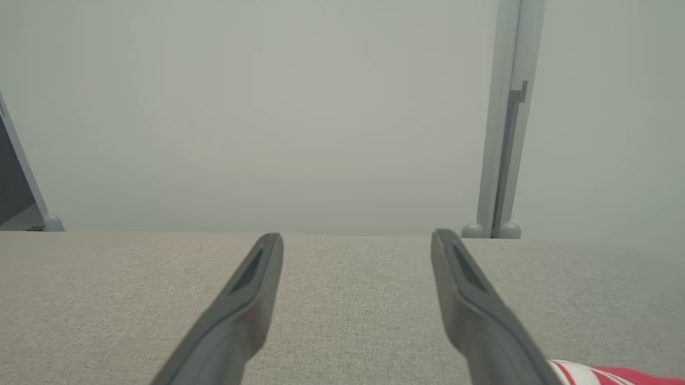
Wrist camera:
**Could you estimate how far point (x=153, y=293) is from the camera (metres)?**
0.33 metres

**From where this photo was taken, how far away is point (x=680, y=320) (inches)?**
11 inches

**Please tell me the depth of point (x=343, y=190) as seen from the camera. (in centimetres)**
73 centimetres

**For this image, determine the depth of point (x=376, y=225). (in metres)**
0.75 metres

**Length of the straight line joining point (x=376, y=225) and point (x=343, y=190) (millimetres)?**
100 millimetres

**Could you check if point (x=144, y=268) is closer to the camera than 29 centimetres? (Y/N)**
N

